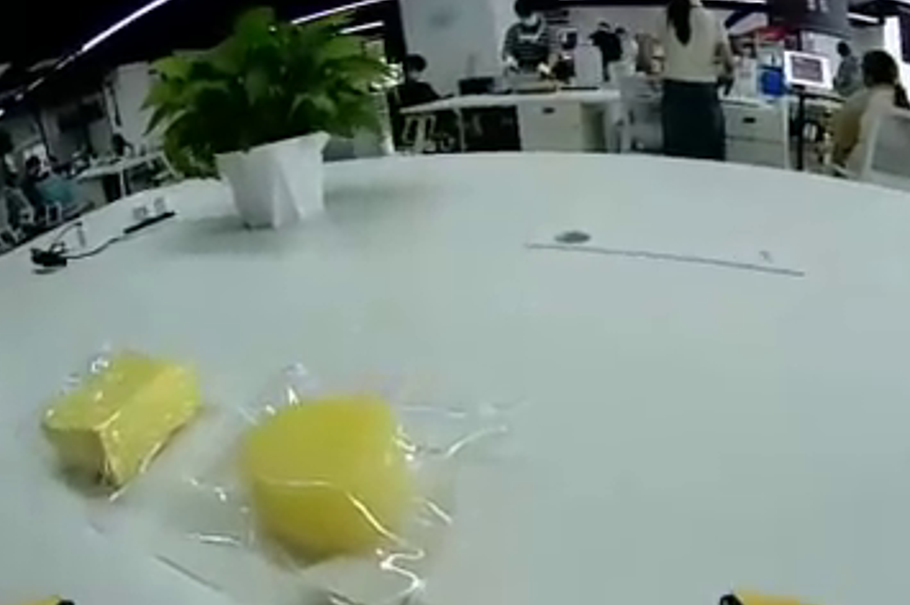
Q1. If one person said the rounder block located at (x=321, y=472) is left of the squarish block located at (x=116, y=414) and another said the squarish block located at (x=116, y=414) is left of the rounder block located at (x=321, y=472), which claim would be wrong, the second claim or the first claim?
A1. the first claim

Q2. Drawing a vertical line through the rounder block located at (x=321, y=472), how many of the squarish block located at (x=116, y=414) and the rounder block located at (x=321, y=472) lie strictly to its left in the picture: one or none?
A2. one

